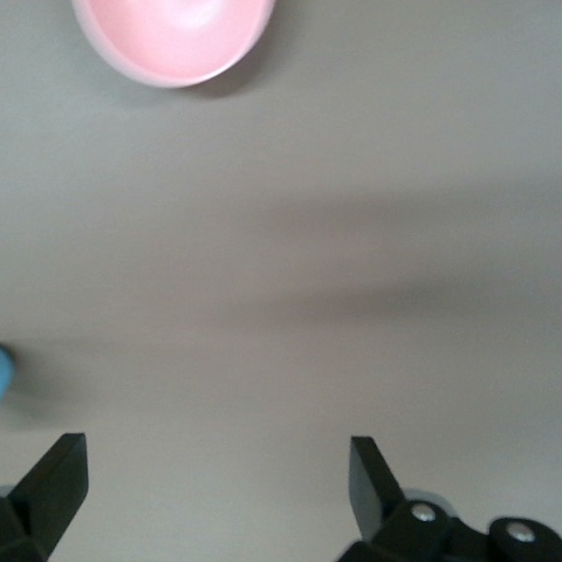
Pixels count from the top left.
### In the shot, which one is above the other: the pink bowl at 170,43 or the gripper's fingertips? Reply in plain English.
The pink bowl at 170,43 appears above the gripper's fingertips in the shot.

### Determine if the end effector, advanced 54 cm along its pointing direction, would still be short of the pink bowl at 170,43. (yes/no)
No

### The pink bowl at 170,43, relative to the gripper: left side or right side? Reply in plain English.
With the gripper as reference, the pink bowl at 170,43 sits to the left.

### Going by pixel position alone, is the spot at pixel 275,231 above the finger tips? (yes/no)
Yes.

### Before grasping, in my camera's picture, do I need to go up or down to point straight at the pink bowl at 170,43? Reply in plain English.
To point right at the pink bowl at 170,43, the image-frame shift for the gripper is up.

